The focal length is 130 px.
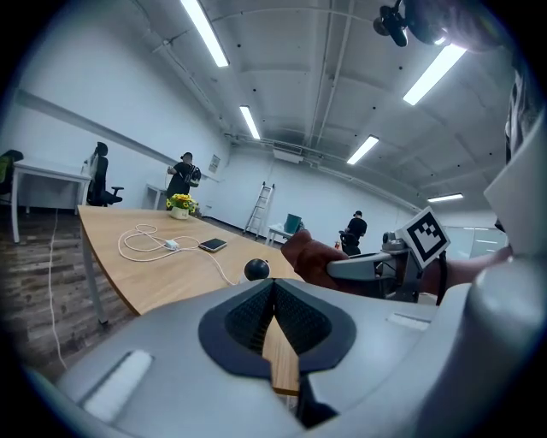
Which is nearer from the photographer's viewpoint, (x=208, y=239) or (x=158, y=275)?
(x=158, y=275)

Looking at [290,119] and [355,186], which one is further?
[355,186]

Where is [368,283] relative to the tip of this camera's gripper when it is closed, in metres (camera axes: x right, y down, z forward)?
(0.142, 0.051, 0.052)

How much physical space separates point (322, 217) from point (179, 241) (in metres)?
4.109

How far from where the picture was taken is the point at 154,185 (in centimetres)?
220.3

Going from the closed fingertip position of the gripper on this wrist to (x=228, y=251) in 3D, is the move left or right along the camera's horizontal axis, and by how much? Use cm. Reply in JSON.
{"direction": "left", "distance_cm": 21.7}

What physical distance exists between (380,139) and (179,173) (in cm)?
472.8

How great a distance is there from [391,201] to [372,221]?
1.172 m

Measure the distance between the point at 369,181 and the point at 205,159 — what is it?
5334mm

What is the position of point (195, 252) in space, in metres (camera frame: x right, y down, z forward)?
(-0.297, 0.137, 0.441)

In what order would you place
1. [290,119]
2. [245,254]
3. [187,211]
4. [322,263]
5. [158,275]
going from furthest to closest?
[290,119] → [187,211] → [245,254] → [158,275] → [322,263]

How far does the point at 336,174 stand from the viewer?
383.3cm

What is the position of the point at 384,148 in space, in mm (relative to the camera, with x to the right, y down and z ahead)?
(3075, -1900, 2678)

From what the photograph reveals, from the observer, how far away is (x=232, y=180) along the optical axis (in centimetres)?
449.1

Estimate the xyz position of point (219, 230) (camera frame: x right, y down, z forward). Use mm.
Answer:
(-377, 96, 862)

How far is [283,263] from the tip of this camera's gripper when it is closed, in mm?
567

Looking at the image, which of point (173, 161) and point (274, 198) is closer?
point (173, 161)

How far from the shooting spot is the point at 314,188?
4.142 metres

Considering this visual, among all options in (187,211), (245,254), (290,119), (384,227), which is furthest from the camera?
(384,227)

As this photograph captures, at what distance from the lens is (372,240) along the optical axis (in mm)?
3815

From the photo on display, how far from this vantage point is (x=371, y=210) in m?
3.860

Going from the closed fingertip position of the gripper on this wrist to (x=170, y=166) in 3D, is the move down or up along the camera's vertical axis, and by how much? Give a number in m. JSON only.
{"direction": "up", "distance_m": 1.243}

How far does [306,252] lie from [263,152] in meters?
4.884

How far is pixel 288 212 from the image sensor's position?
4.196 metres

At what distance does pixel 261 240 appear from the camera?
3.898m

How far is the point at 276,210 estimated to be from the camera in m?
4.243

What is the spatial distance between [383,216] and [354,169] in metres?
1.986
